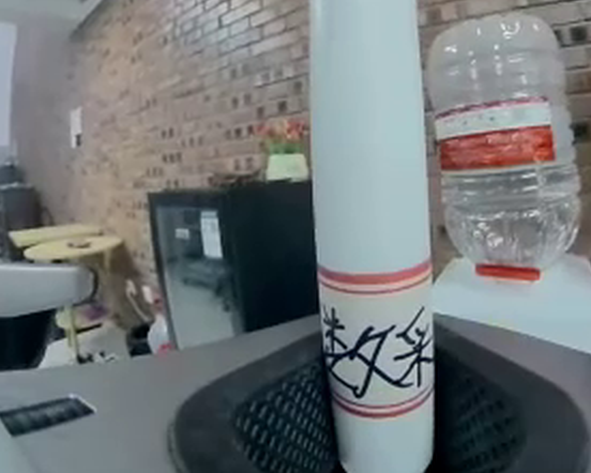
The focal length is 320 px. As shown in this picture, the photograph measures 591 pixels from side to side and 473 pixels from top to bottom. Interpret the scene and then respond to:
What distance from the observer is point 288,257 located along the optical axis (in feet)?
2.871

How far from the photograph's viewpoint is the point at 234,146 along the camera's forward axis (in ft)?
4.297

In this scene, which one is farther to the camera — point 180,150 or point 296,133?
point 180,150

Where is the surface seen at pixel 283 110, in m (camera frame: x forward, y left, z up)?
(1.108, 0.056, 0.439)

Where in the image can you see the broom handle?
[362,174]

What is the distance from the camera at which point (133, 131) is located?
187.2cm

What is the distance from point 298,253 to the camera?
90.8 centimetres

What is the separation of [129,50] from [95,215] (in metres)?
1.298

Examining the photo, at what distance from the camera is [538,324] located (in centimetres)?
39.8

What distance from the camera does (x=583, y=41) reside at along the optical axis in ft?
1.553

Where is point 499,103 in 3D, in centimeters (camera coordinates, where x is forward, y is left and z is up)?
(37.9, -29.4, 18.4)

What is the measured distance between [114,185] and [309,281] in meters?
1.803

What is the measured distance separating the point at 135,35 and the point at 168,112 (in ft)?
2.277

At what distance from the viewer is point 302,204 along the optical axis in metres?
0.911

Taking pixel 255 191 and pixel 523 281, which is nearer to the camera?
pixel 523 281

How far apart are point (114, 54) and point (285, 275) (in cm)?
209.7

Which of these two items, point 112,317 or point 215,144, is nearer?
point 215,144

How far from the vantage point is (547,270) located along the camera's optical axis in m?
0.487
